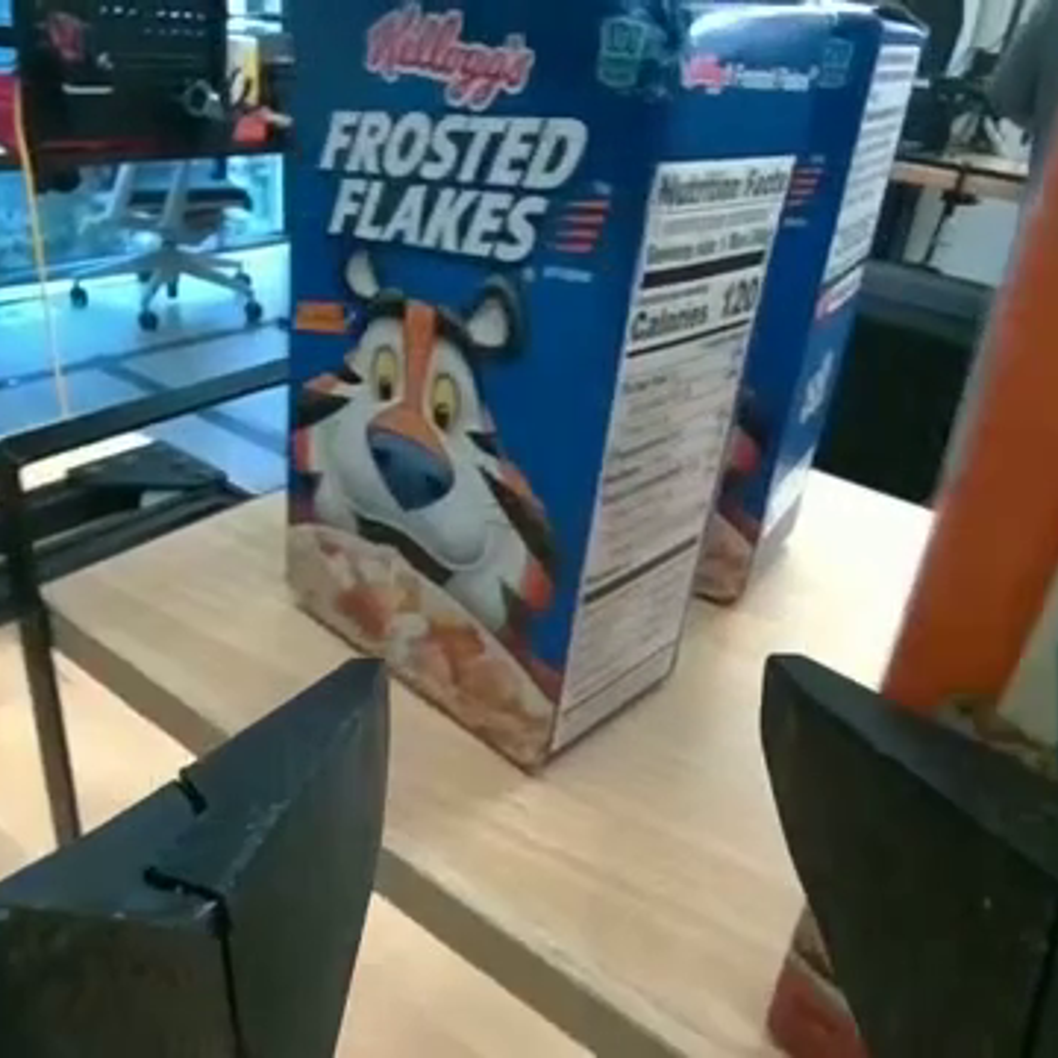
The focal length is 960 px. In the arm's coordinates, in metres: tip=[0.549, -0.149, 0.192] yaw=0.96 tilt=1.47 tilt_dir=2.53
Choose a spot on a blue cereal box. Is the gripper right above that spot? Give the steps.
Blue cereal box: at (542, 171)
Going straight down, the gripper lands at: (549, 989)
Offset right in the image: about -0.009 m
Offset up in the image: about 0.046 m
Image right, in the arm's axes = (cos(yaw), sin(yaw)) = (cos(0.96), sin(0.96)) = (0.574, 0.819)
Image up, in the arm's axes = (-sin(yaw), cos(yaw)) = (-0.819, 0.574)
Move = offset right * image right + offset up * image up = -0.009 * (0.574, 0.819) + 0.046 * (-0.819, 0.574) = (-0.043, 0.019) m
New position = tip + move = (0.549, -0.149) + (-0.043, 0.019) = (0.506, -0.130) m
Distance to move = sqrt((-0.043)^2 + 0.019^2) = 0.047 m
Lined up (within 0.02 m)? 0.047 >= 0.02, so no
